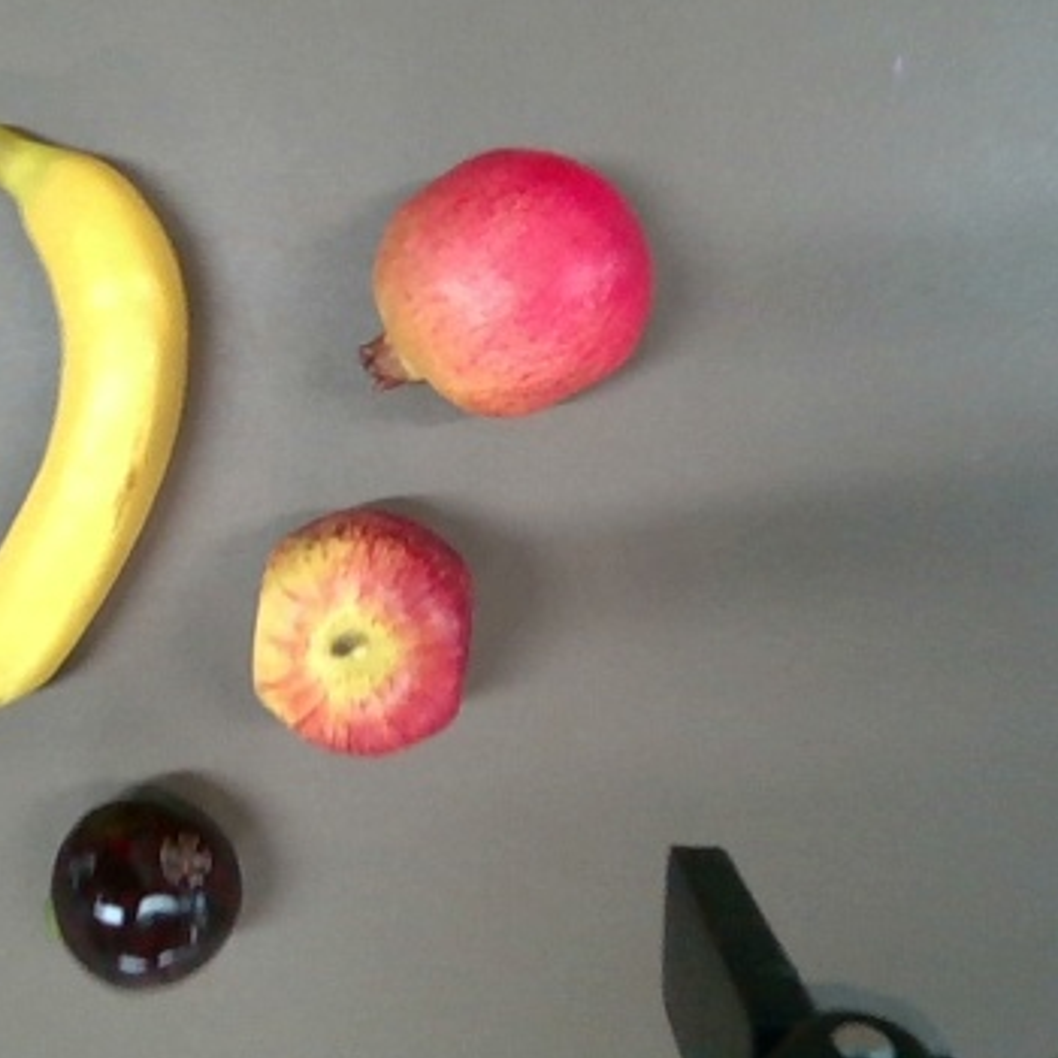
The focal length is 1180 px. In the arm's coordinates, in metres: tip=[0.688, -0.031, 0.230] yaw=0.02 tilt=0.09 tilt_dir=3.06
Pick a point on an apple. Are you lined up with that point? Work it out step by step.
Apple: at (361, 630)
Going straight down, the gripper lands at: (413, 642)
Offset right in the image ~ -0.015 m
Offset up in the image ~ 0.002 m
Image right, in the arm's axes = (cos(yaw), sin(yaw)) = (cos(0.02), sin(0.02)) = (1.000, 0.020)
Image up, in the arm's axes = (-sin(yaw), cos(yaw)) = (-0.020, 1.000)
Move = offset right * image right + offset up * image up = -0.015 * (1.000, 0.020) + 0.002 * (-0.020, 1.000) = (-0.015, 0.002) m
Target = tip + move = (0.688, -0.031) + (-0.015, 0.002) = (0.673, -0.029) m
Length of the move = sqrt((-0.015)**2 + 0.002**2) = 0.015 m
Lined up (within 0.02 m)? 0.015 < 0.02, so yes
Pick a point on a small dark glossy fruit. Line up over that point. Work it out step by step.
Small dark glossy fruit: at (149, 887)
Going straight down, the gripper lands at: (413, 642)
Offset right in the image ~ -0.086 m
Offset up in the image ~ -0.081 m
Image right, in the arm's axes = (cos(yaw), sin(yaw)) = (cos(0.02), sin(0.02)) = (1.000, 0.020)
Image up, in the arm's axes = (-sin(yaw), cos(yaw)) = (-0.020, 1.000)
Move = offset right * image right + offset up * image up = -0.086 * (1.000, 0.020) + (-0.081) * (-0.020, 1.000) = (-0.084, -0.083) m
Target = tip + move = (0.688, -0.031) + (-0.084, -0.083) = (0.604, -0.114) m
Length of the move = sqrt((-0.084)**2 + (-0.083)**2) = 0.118 m
Lined up already (within 0.02 m)? 0.118 >= 0.02, so no
